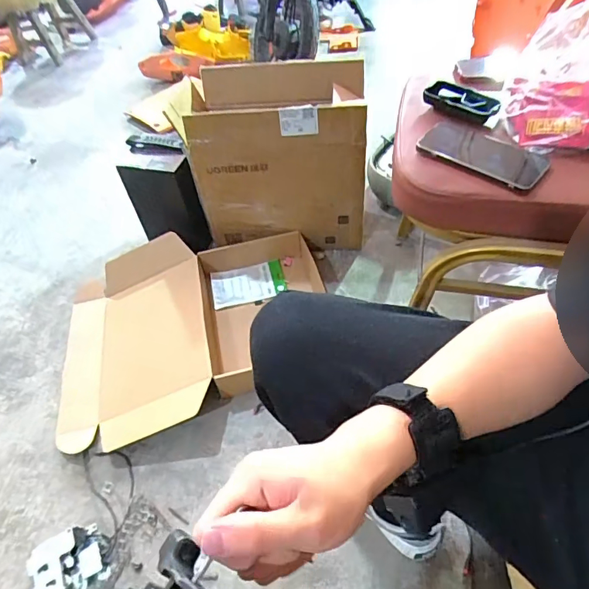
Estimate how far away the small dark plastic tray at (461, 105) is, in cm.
69.6
